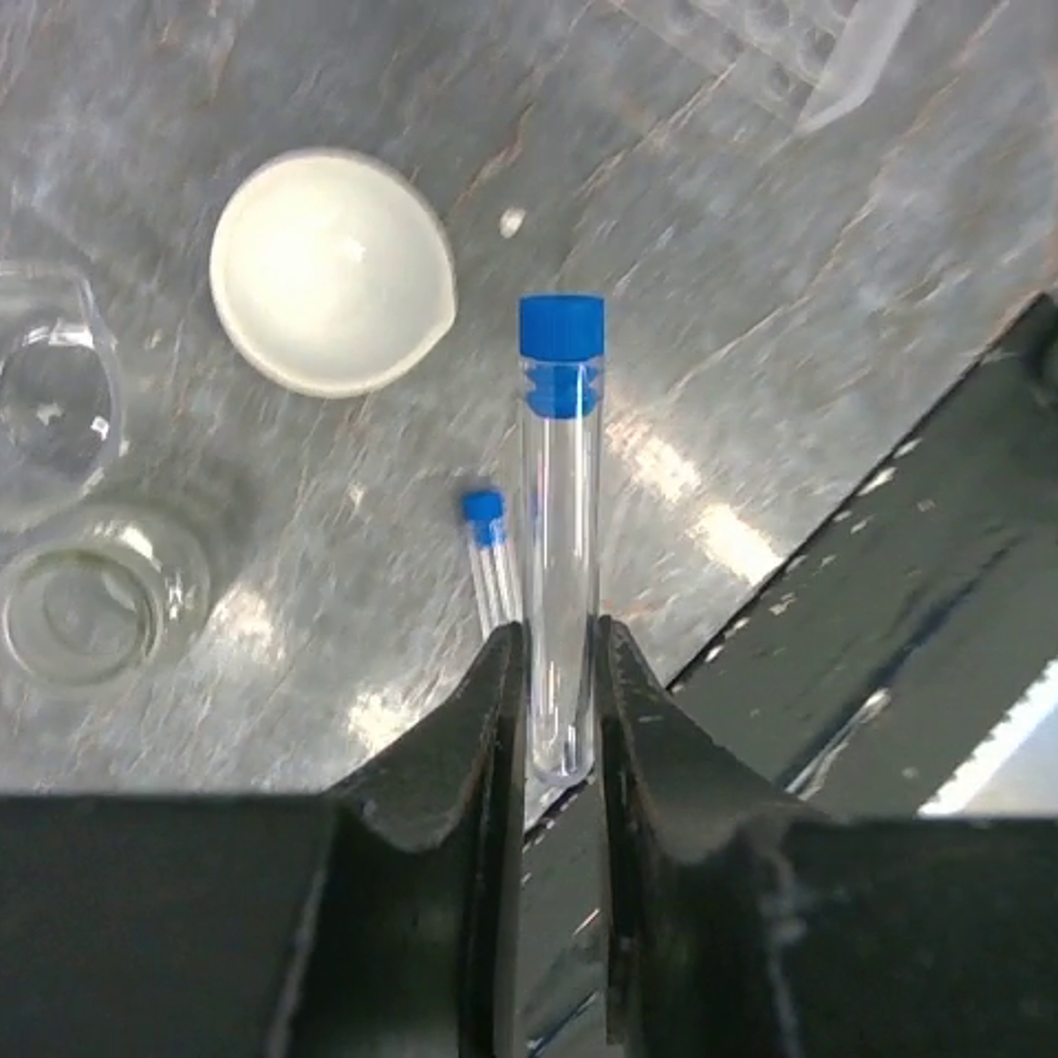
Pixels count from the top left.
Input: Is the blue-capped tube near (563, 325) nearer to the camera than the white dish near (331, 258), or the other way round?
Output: the blue-capped tube
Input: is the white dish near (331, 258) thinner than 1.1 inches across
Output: no
